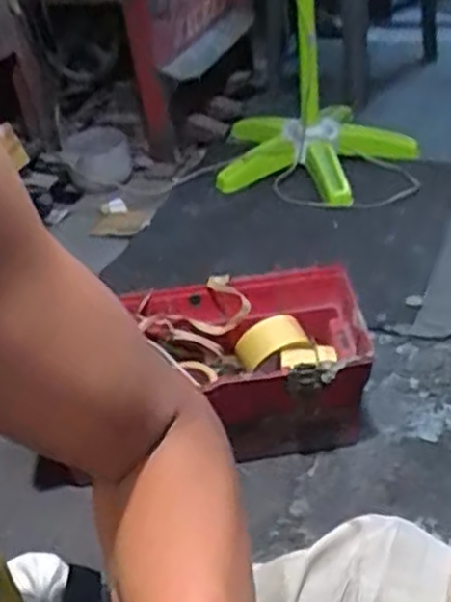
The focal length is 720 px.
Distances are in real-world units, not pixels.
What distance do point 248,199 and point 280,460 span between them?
0.726m

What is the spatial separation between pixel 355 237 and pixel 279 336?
0.527m

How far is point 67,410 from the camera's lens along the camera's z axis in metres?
0.298

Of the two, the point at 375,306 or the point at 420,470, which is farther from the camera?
the point at 375,306

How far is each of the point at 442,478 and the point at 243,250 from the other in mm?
730

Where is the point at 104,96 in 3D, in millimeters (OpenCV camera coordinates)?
(-327, -553, 2025)

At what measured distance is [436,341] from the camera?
116.1cm

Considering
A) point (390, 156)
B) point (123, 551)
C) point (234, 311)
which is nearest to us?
point (123, 551)

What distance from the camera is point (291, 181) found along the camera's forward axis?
1.772 metres

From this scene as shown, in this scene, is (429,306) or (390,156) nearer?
(429,306)

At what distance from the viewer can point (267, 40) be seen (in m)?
2.403

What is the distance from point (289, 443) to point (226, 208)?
72.2 cm

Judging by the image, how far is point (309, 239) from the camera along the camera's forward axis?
1.506 meters

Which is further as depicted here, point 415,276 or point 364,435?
point 415,276

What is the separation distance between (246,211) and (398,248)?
0.333 meters

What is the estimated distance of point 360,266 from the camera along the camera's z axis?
1398 mm

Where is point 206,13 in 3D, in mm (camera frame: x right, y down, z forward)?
(-45, -717, 1863)

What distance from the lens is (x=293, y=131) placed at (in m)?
1.953

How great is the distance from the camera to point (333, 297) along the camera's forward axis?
1.032m

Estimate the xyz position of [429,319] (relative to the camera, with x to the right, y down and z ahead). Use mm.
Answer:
(348, 32, 1215)

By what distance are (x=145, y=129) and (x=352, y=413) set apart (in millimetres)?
1196

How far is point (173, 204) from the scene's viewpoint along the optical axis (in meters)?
1.626

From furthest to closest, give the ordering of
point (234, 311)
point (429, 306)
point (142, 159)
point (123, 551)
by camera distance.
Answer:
point (142, 159), point (429, 306), point (234, 311), point (123, 551)
